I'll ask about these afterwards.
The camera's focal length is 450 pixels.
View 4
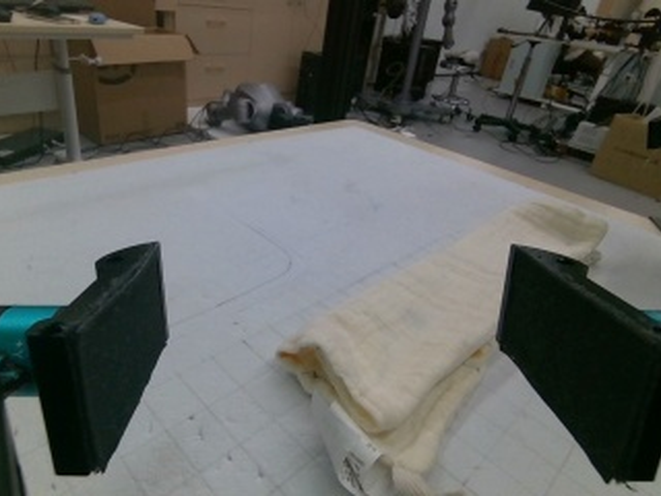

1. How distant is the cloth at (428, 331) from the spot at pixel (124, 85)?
About 2.35 metres
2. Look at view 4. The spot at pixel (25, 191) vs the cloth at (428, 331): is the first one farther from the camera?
Yep
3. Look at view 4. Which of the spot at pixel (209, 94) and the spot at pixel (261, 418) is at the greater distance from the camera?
The spot at pixel (209, 94)
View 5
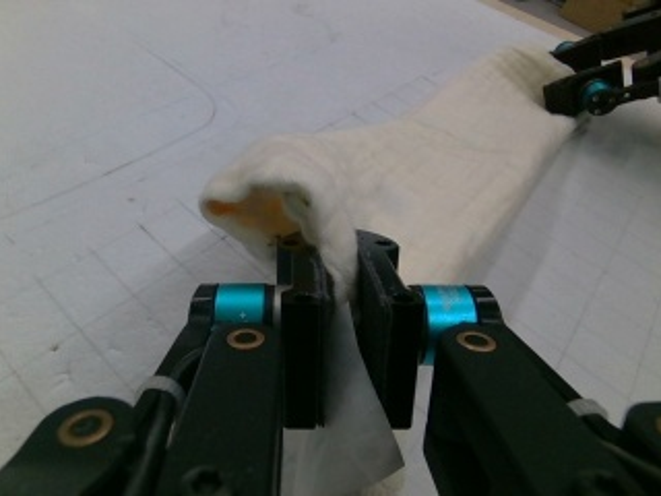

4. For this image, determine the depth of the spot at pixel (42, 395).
About 0.12 metres
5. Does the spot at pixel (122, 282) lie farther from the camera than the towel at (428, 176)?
Nope
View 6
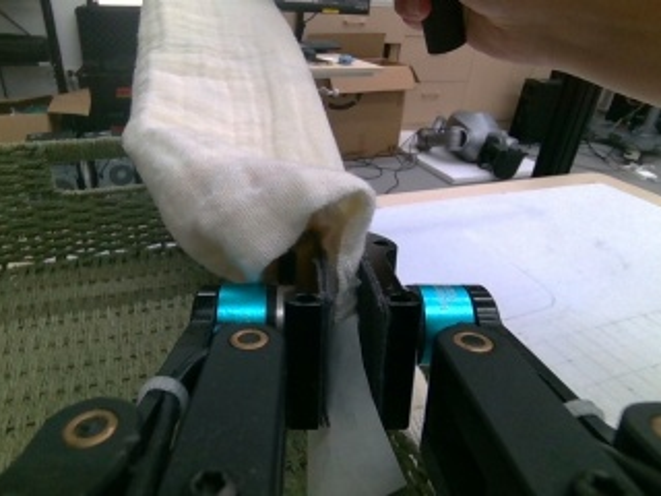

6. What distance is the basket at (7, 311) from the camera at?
About 0.33 metres
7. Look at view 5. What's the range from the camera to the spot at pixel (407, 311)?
About 0.08 metres
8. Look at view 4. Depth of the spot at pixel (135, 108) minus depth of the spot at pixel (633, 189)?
About -0.56 metres
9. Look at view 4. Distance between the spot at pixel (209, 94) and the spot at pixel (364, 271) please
About 2.91 metres
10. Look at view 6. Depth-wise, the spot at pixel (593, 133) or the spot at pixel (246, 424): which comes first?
The spot at pixel (246, 424)
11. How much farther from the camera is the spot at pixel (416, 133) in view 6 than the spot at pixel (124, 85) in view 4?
0.77 metres
